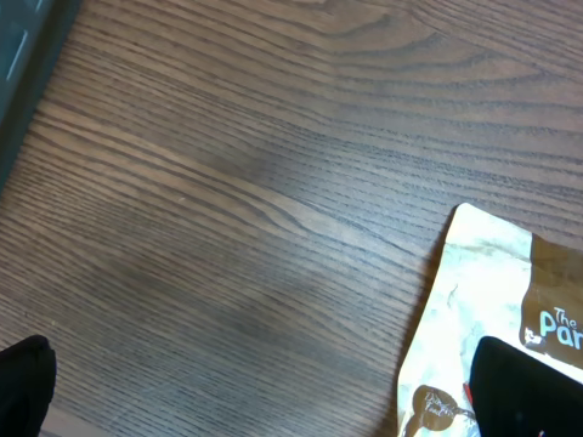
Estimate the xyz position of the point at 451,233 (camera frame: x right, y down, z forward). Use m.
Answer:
(0.089, 0.009, 0.229)

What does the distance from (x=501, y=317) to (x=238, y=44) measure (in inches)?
8.34

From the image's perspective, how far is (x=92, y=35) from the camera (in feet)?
0.748

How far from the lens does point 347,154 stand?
231 millimetres

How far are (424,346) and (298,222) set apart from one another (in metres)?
0.097

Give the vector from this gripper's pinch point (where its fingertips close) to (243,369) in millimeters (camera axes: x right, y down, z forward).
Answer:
(-19, 51, 126)

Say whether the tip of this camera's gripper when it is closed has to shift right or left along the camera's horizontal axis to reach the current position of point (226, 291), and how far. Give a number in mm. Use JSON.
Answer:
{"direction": "left", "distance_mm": 29}

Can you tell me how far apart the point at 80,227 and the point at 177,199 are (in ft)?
0.194

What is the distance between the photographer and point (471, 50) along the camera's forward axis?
9.42 inches

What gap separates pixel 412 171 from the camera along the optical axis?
0.763ft

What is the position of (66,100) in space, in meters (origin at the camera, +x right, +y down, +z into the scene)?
(-0.134, -0.071, 0.225)

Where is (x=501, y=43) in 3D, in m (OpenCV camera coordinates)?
(0.122, -0.103, 0.240)

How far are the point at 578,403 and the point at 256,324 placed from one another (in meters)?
0.168

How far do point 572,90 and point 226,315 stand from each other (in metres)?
0.238

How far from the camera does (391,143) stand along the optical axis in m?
0.233

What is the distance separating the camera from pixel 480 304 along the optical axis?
8.66 inches

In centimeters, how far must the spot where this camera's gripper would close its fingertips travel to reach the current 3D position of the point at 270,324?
13.1

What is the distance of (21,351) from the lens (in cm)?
7.5

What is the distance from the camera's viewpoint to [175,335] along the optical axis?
219 mm

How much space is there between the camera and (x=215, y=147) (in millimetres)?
227

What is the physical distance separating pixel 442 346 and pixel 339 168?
0.113m

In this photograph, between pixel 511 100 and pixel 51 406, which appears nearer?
pixel 51 406

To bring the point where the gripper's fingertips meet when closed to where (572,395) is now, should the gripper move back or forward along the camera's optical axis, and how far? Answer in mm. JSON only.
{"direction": "back", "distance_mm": 20}
